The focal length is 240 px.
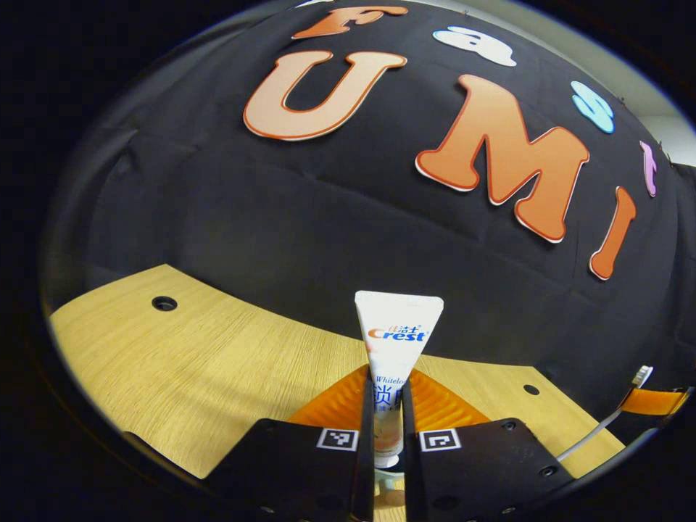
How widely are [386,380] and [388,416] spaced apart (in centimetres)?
3.1

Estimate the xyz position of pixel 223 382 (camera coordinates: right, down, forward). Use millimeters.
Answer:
(-183, 186, 248)

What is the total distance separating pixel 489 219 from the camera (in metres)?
0.388

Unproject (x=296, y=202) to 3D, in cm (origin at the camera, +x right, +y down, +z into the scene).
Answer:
(-9.8, -12.2, 41.4)

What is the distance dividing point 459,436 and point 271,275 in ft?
1.461

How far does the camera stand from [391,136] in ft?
1.199

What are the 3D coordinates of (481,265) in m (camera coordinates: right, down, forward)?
(0.269, 0.010, 0.416)

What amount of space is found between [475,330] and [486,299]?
8.8 cm

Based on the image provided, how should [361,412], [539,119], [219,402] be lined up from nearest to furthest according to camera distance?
[361,412] → [219,402] → [539,119]

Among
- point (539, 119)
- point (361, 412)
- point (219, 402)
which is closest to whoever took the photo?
point (361, 412)

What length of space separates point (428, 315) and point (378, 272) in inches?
12.97

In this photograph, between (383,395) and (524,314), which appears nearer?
(383,395)

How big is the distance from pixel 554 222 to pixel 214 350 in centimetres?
71.8

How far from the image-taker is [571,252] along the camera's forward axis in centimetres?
36.3

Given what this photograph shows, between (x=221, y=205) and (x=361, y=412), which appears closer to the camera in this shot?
(x=361, y=412)

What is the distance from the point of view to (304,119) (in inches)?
14.38

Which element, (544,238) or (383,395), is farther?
(544,238)

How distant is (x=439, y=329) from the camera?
0.459m

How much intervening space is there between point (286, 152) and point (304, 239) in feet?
0.643

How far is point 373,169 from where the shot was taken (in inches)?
15.21

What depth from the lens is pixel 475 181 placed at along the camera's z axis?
1.211 feet

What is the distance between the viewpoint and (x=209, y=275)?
1.526 feet

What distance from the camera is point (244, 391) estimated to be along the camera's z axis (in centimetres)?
24.9
